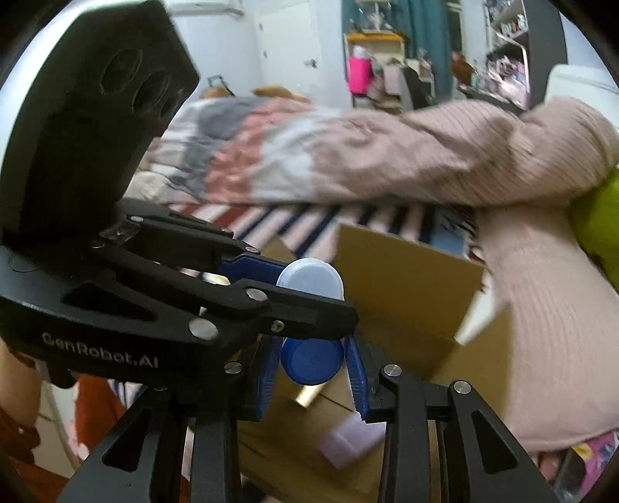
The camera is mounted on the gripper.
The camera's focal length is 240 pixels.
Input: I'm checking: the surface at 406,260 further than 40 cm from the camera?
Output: no
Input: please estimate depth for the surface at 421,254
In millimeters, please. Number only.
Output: 165
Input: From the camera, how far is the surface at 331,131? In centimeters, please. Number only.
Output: 48.6
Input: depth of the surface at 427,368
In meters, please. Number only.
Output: 0.208
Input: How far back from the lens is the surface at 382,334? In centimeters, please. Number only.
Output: 21.8
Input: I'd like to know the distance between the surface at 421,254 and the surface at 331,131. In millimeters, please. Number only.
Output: 439
